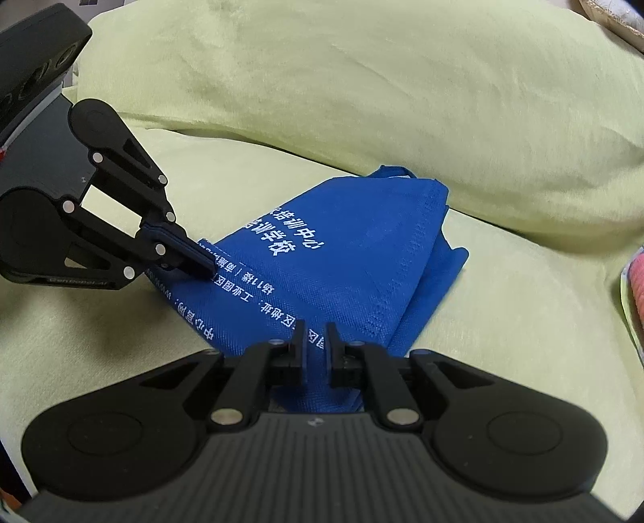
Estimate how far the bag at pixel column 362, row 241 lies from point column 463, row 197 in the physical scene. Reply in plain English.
Going straight from point column 463, row 197 to the bag at pixel column 362, row 241 covers 30.1 centimetres.
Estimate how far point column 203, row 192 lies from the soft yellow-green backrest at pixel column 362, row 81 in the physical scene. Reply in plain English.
Going straight from the soft yellow-green backrest at pixel column 362, row 81 to point column 203, row 192 covers 30.1 centimetres.
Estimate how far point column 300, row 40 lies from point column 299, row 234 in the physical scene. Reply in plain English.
Going straight from point column 299, row 234 to point column 300, row 40 covers 41.7 centimetres.
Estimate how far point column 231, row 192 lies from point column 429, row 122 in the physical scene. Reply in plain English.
Going straight from point column 429, row 122 to point column 231, row 192 covers 30.9 centimetres.
